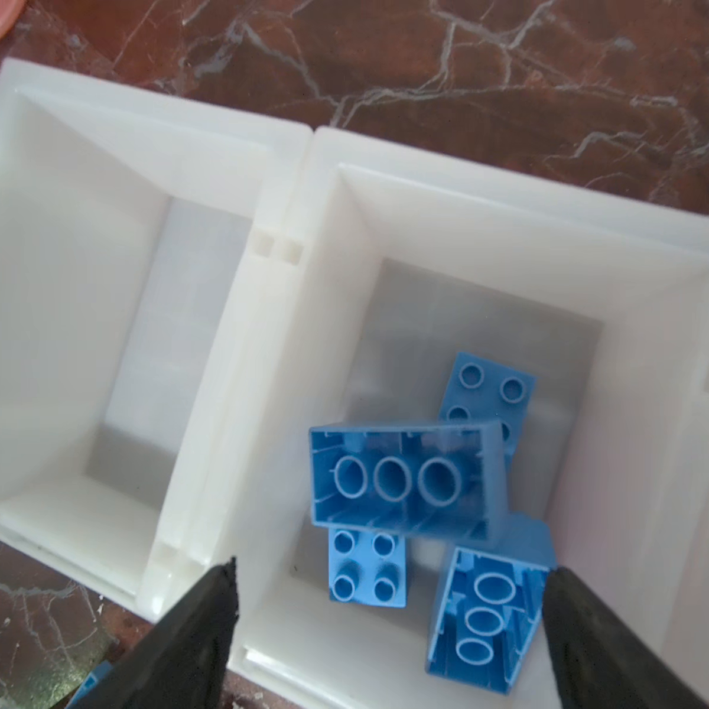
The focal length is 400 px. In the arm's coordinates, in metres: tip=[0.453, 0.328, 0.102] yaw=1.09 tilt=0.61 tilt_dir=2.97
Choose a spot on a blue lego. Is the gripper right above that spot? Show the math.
Blue lego: at (405, 478)
Where the gripper would land: (398, 545)
Offset right in the image ≈ 0.002 m
Offset up in the image ≈ 0.018 m
Image right, in the arm's axes = (cos(yaw), sin(yaw)) = (cos(1.09), sin(1.09)) = (0.462, 0.887)
Image up, in the arm's axes = (-sin(yaw), cos(yaw)) = (-0.887, 0.462)
Move = offset right × image right + offset up × image up = 0.002 × (0.462, 0.887) + 0.018 × (-0.887, 0.462) = (-0.015, 0.010) m
New position = tip + move = (0.453, 0.328) + (-0.015, 0.010) = (0.438, 0.338) m
Length of the move = √((-0.015)² + 0.010²) = 0.018 m
Lined up (within 0.02 m)? 0.018 < 0.02, so yes
